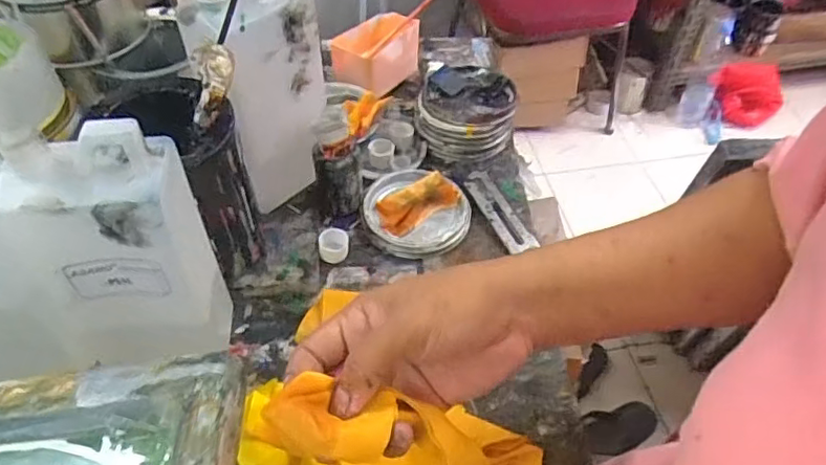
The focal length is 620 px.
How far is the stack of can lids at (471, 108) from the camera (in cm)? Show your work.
Edge pixels: (414, 113), (514, 113)
Real size ≈ 10.8 cm
Size in pixels = 514 - 414 = 100 px
Distance from the camera = focal length × real size / size in pixels = 620 × 10.8 / 100 = 67.0 cm
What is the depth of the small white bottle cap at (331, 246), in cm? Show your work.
Edge pixels: (334, 227), (334, 264)
Real size ≈ 3.3 cm
Size in pixels = 264 - 227 = 37 px
Distance from the camera = focal length × real size / size in pixels = 620 × 3.3 / 37 = 55.3 cm
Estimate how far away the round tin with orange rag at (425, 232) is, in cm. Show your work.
Edge pixels: (362, 214), (471, 214)
Real size ≈ 10.3 cm
Size in pixels = 471 - 362 = 109 px
Distance from the camera = focal length × real size / size in pixels = 620 × 10.3 / 109 = 58.6 cm
